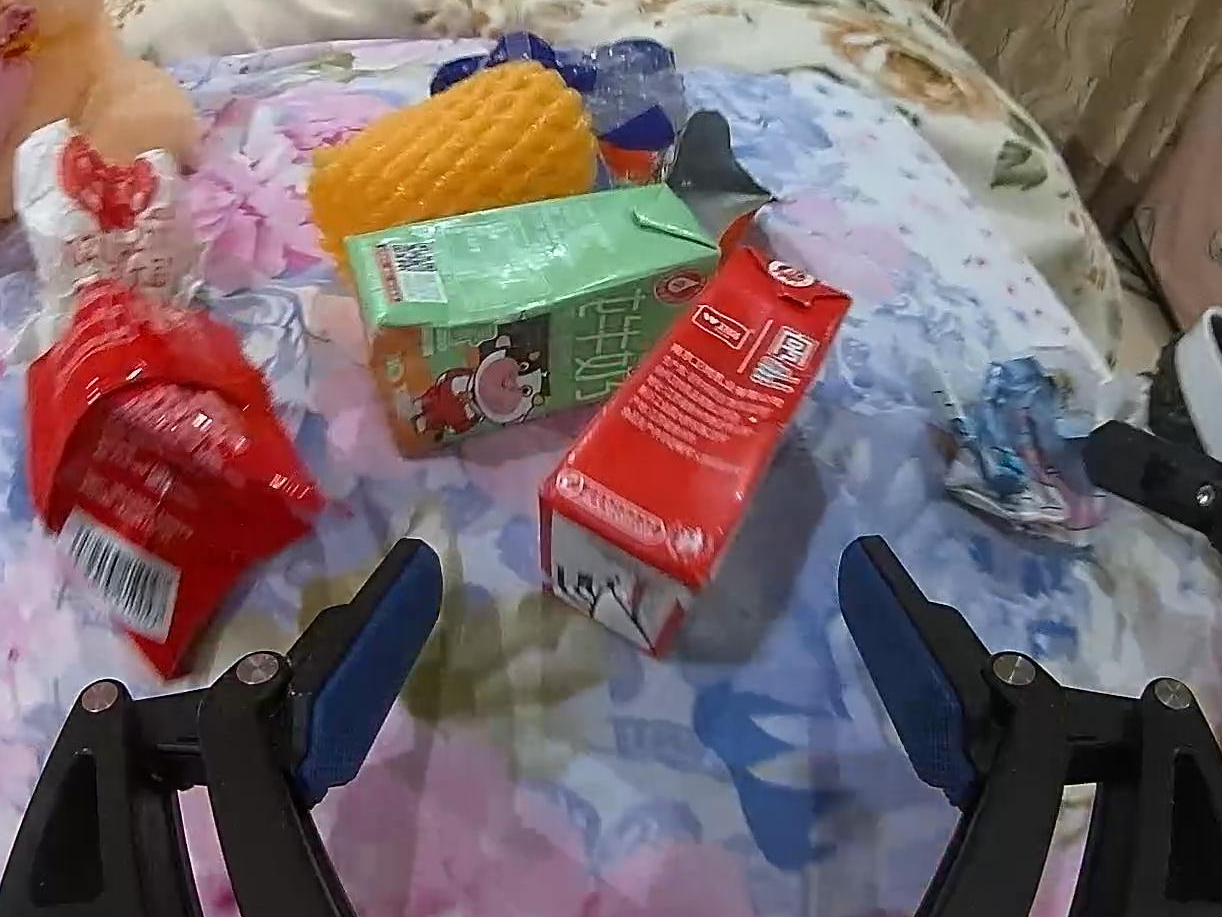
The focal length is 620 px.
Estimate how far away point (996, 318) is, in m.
0.235
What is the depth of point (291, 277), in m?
0.175
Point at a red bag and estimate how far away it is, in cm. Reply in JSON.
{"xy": [155, 445], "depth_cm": 8.6}
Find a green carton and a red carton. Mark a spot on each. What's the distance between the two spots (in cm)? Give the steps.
Green carton: at (504, 315), depth ≈ 12.6 cm
Red carton: at (685, 424), depth ≈ 11.2 cm
Offset in the image plane ≈ 4.2 cm
Depth offset = 12.6 - 11.2 = 1.4 cm
Distance = sqrt(offset in the image plane^2 + depth offset^2) = sqrt(4.2^2 + 1.4^2) = 4.4 cm
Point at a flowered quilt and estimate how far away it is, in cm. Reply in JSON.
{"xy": [563, 873], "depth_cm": 9.2}
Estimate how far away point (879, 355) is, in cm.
20.3
